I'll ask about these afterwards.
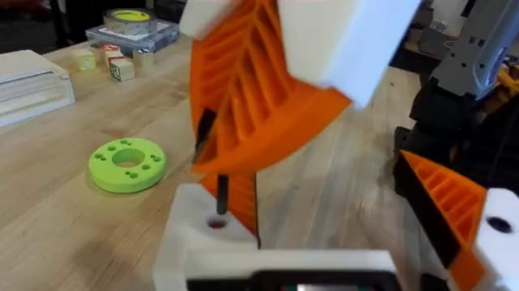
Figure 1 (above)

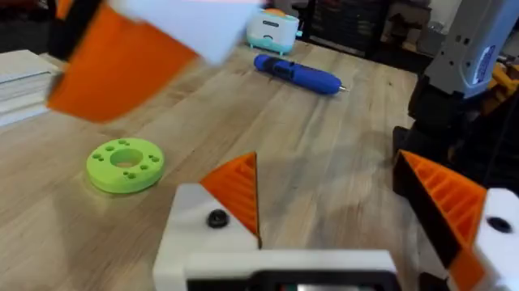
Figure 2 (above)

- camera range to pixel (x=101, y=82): 111 mm.
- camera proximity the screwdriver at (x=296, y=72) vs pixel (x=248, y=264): Pixel (x=248, y=264).
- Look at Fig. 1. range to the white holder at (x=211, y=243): 98 mm.
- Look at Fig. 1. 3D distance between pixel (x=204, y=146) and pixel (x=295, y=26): 62 mm.
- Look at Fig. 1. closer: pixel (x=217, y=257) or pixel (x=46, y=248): Pixel (x=217, y=257).
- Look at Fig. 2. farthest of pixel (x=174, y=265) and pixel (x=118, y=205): Pixel (x=118, y=205).
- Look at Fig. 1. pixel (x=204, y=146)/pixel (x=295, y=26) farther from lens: Pixel (x=204, y=146).
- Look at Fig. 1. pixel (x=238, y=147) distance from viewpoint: 116 mm.
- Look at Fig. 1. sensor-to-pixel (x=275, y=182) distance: 405 mm.
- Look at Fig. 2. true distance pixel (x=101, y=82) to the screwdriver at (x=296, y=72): 575 mm.
